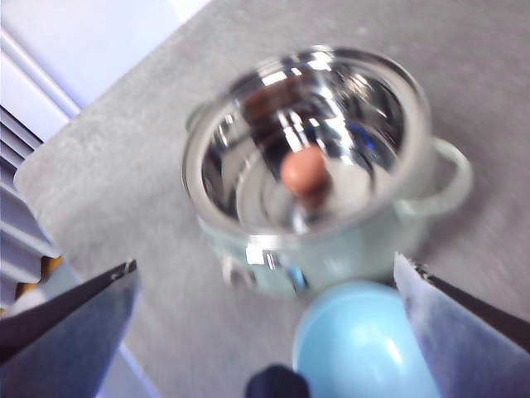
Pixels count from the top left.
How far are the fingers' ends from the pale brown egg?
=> 25.8 cm.
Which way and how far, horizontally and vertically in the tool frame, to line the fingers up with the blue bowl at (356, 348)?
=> 7.9 cm right, 18.5 cm down.
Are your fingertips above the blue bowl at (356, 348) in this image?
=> Yes.
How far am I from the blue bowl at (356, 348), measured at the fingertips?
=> 25.6 cm.
